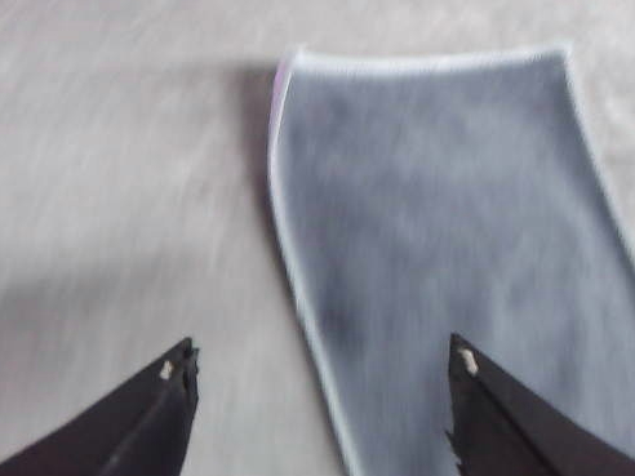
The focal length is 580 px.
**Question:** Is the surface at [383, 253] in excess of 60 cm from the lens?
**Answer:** nope

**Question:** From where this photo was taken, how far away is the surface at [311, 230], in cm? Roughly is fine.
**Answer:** 28 cm

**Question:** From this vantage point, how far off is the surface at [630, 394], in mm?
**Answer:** 327 mm

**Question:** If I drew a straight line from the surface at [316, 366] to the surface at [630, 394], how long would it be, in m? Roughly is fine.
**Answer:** 0.19 m

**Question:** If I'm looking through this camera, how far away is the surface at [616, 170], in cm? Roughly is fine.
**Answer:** 40 cm

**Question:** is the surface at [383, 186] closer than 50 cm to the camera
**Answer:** yep

